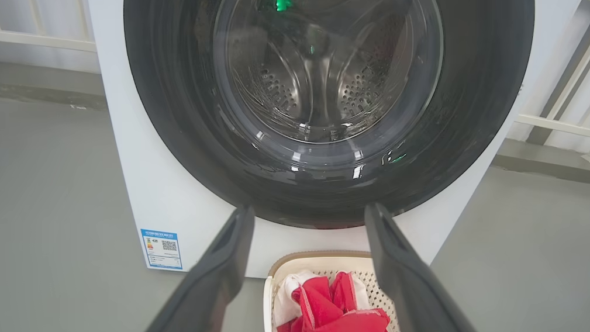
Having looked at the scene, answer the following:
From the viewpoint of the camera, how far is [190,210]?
51.2cm

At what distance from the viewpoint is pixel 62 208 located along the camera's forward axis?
2.064ft

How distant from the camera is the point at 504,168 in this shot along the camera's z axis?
1.258m

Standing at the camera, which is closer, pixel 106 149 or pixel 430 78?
pixel 430 78

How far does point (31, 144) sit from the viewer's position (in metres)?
0.772

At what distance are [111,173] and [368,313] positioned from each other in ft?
2.287

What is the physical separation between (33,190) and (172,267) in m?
0.388

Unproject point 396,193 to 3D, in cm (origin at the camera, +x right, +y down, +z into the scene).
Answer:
(15.2, 4.1, 42.2)

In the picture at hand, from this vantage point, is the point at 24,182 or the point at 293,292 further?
the point at 24,182

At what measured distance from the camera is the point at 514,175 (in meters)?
1.236

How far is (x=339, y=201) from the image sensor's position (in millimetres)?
444

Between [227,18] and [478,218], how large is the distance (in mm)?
976

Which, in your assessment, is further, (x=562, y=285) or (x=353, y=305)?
(x=562, y=285)

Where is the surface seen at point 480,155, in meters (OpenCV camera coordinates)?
(0.247, -0.014, 0.365)

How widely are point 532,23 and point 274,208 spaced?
399 mm

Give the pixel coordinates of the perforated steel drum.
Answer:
(314, 97)

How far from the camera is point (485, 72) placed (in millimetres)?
328

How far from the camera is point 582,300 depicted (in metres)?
0.700
